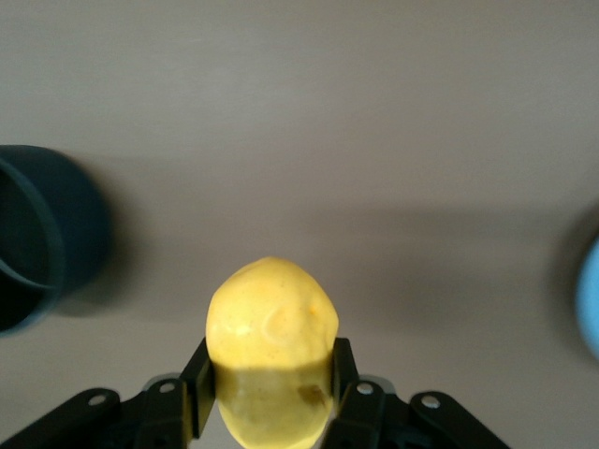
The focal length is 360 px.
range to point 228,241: 36.5cm
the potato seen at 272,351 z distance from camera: 13.4cm
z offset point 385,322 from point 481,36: 6.5cm
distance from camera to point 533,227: 33.2cm
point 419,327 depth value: 36.5cm
